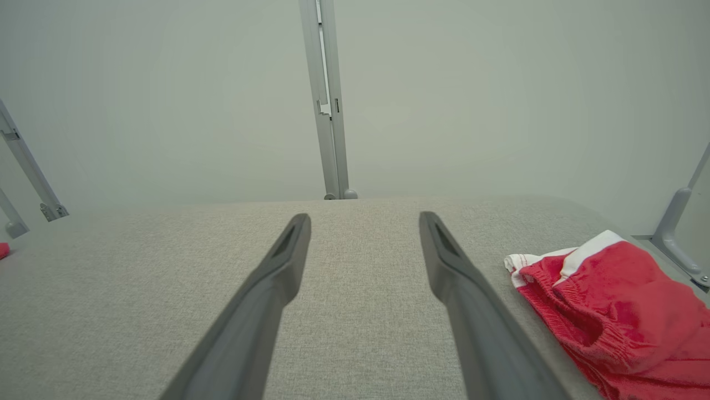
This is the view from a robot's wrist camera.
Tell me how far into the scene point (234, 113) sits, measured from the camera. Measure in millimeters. 727
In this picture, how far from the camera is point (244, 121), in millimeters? 735
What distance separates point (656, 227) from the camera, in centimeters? 77.4
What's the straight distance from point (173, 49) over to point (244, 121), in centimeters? 23.5
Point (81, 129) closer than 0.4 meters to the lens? nope
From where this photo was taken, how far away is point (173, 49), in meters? 0.664
